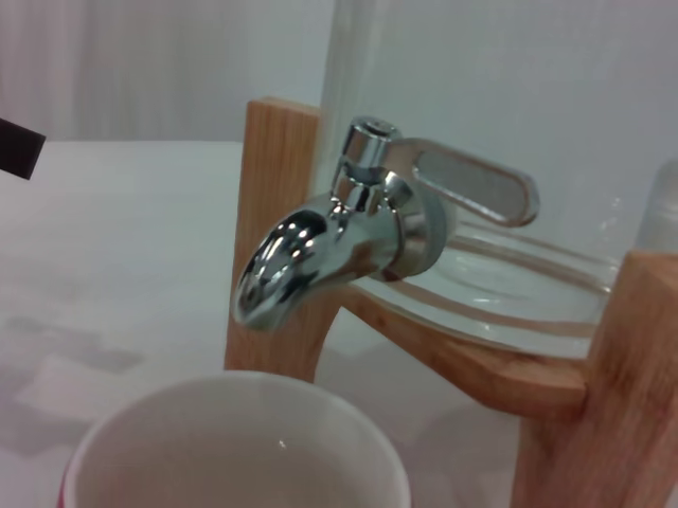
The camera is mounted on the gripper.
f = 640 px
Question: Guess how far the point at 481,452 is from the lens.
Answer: 13.3 inches.

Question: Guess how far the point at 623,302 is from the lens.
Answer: 6.8 inches.

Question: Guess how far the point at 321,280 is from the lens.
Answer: 7.0 inches.

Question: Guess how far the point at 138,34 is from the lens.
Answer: 28.4 inches.

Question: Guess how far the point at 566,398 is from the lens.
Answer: 7.3 inches.

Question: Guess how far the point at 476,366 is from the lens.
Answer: 7.8 inches.

